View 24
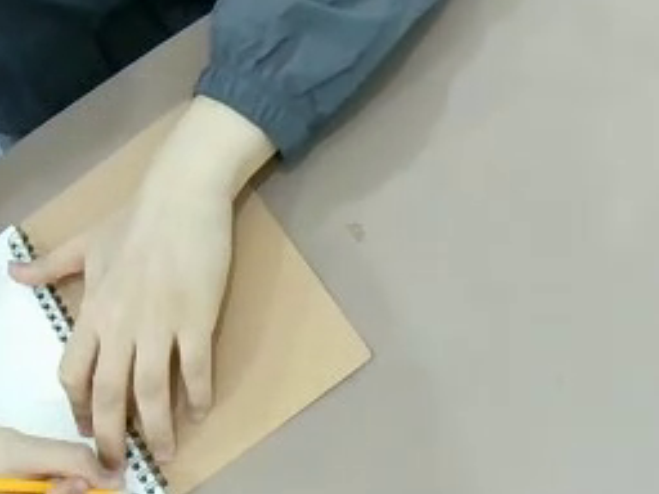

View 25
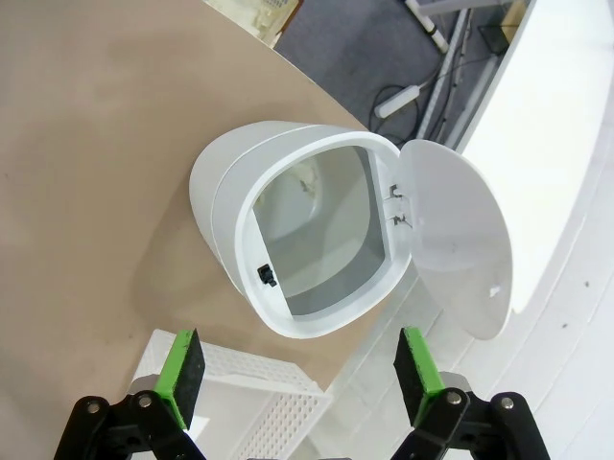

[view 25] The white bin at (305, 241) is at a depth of 34 centimetres.
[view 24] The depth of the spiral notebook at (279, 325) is 51 centimetres.
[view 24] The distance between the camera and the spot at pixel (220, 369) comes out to 51 centimetres.
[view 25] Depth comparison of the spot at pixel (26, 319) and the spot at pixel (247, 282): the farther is the spot at pixel (26, 319).
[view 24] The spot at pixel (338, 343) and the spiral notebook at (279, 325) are 4 centimetres apart.
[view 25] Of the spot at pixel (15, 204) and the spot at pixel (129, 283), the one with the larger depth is the spot at pixel (129, 283).
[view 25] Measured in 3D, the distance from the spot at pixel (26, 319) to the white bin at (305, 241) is 29 centimetres.
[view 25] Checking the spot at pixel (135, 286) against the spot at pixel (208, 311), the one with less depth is the spot at pixel (135, 286).
